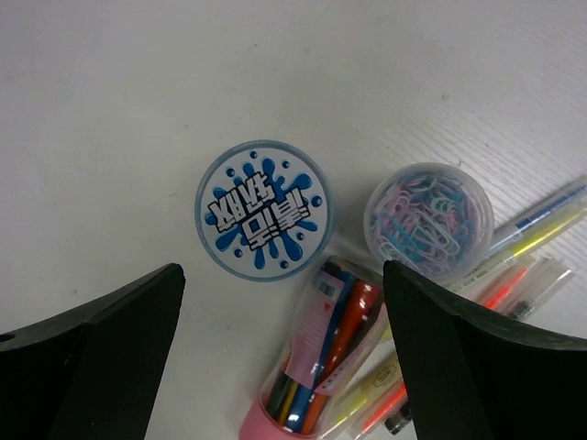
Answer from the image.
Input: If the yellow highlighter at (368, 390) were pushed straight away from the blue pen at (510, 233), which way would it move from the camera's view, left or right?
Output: Left
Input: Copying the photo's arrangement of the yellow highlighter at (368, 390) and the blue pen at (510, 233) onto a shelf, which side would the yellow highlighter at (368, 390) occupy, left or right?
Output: Left
